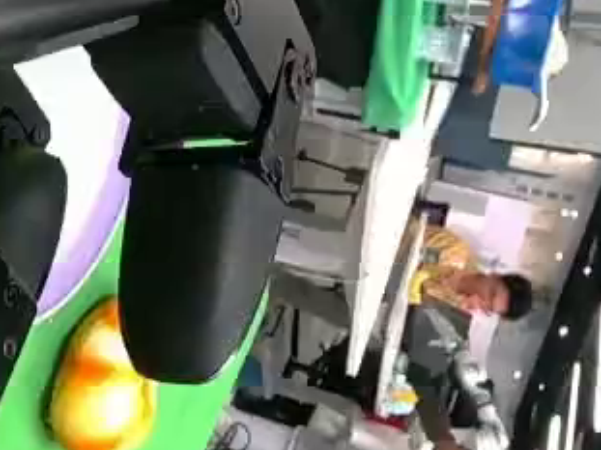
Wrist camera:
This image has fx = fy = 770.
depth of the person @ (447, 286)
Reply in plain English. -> Looks like 2.86 m.
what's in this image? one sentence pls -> A sideways view from a robot gripper shows its black fingers near a shiny yellow-orange bread-like item and a white and purple round object on a green surface, with a dark-haired person and white tables in the room behind.
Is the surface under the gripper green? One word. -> Yes
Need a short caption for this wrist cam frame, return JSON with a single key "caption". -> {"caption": "Black gripper over a green surface in a workspace, with a person in the background"}
